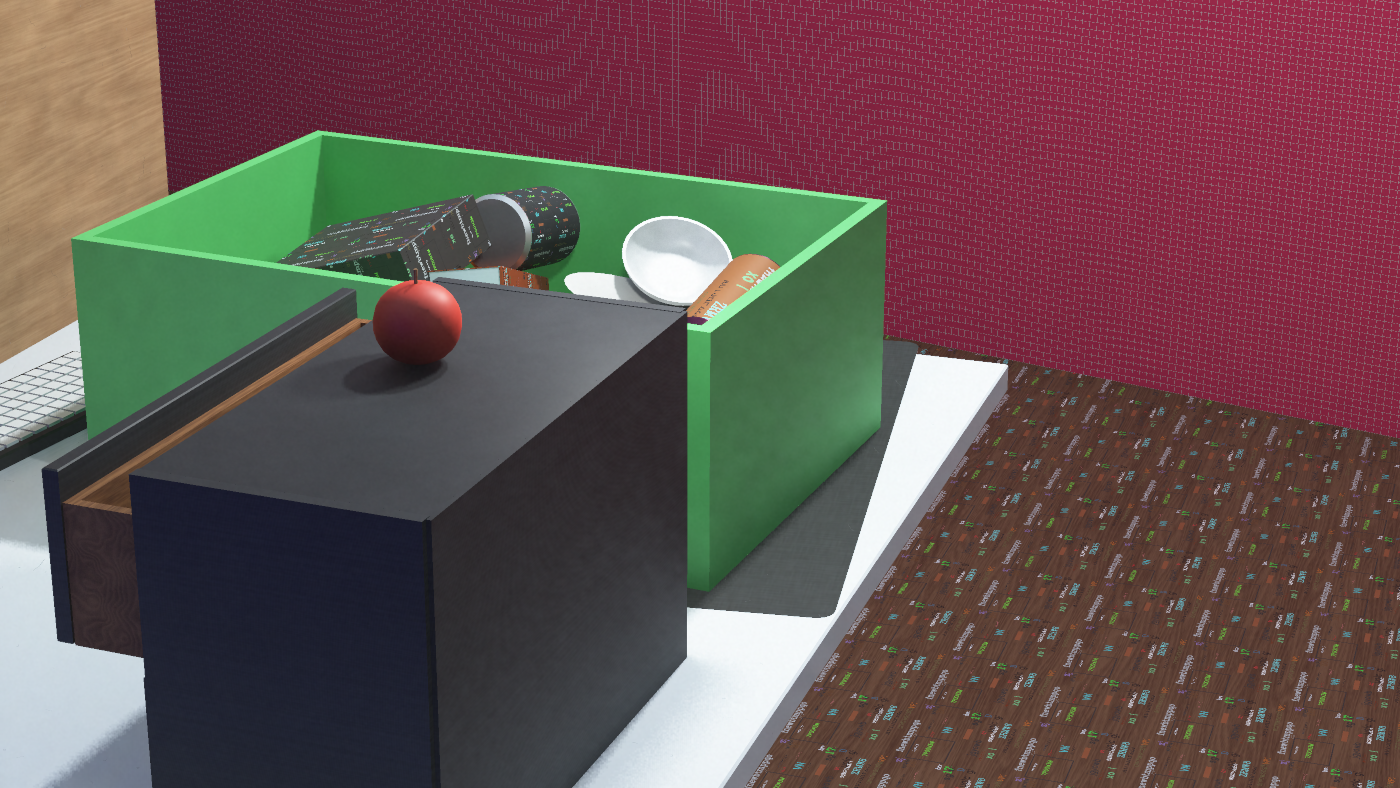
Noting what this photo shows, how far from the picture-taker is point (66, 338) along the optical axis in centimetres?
264.6

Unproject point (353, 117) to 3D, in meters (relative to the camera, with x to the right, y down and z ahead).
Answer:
(-0.771, -0.615, 5.757)

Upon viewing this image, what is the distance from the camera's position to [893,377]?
254.4 centimetres

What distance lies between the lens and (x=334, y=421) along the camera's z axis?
1.659 metres

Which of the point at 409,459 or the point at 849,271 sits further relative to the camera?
the point at 849,271

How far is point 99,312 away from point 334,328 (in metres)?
0.396

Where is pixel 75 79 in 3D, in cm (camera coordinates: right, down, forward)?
(-63.8, -32.2, 264.4)

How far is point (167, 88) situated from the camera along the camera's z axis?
6038 millimetres

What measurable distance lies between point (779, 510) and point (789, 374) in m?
0.118

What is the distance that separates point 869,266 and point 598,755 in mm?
665

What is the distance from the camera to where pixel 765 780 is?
3468mm

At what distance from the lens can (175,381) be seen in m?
2.228

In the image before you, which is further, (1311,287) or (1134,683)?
(1311,287)

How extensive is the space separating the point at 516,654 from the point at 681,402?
296 mm

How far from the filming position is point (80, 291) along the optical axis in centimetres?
223.9

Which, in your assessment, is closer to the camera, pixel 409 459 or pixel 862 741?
pixel 409 459

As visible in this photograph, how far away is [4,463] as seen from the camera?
7.583 ft

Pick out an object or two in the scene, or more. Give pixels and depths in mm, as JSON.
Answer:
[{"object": "bowl", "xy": [674, 258], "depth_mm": 2355}]
